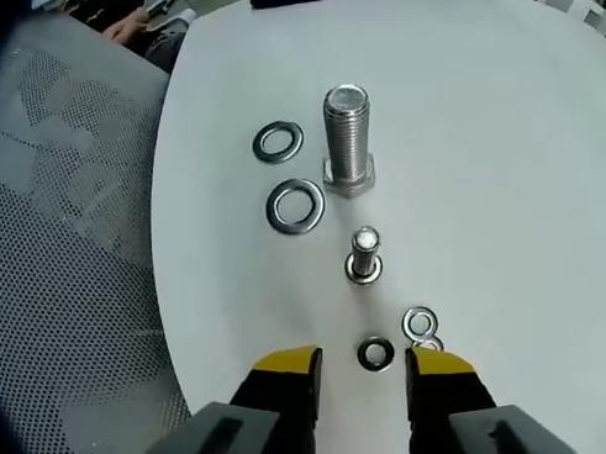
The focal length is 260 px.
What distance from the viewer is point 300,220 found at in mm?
157

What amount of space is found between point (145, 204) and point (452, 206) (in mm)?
254

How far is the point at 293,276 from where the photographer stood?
148 millimetres

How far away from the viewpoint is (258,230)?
0.161m

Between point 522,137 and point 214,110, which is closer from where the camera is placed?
point 522,137

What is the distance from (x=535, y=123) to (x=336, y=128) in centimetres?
20.1

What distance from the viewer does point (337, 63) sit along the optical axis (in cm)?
20.1

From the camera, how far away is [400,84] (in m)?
0.182

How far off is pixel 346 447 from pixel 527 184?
0.218 meters

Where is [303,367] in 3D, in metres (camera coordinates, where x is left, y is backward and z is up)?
(0.002, -0.087, -0.052)

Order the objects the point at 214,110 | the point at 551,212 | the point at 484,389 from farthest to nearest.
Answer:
the point at 214,110, the point at 551,212, the point at 484,389

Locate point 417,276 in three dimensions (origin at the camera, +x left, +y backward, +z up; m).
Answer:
(-0.064, -0.134, -0.028)

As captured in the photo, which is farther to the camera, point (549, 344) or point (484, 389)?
point (549, 344)

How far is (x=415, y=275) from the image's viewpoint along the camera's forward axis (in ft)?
0.442

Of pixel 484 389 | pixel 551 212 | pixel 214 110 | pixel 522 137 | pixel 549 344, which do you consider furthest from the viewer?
pixel 214 110

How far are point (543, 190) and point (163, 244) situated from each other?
288 mm

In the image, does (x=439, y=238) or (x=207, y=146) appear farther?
(x=207, y=146)

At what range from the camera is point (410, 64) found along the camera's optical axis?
189mm

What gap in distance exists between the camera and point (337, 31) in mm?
223

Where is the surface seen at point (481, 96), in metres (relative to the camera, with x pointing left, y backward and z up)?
(-0.149, -0.167, 0.118)

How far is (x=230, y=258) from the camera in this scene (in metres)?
0.159

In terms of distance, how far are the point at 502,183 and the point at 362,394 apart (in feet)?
0.548

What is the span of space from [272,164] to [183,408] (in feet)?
0.646
